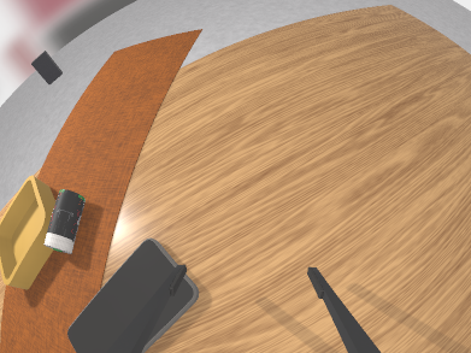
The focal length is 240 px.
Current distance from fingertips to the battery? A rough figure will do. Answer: 19 centimeters
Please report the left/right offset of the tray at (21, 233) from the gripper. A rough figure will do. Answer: left 32 centimeters
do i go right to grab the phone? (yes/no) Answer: no
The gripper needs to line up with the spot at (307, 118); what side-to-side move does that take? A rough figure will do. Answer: right 6 centimeters
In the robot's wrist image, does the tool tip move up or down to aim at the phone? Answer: down
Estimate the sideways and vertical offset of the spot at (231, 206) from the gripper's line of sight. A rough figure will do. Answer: left 1 centimeter and up 3 centimeters
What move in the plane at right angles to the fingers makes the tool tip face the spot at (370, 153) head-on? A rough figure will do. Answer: right 11 centimeters and up 8 centimeters
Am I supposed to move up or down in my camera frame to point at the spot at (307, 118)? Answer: up
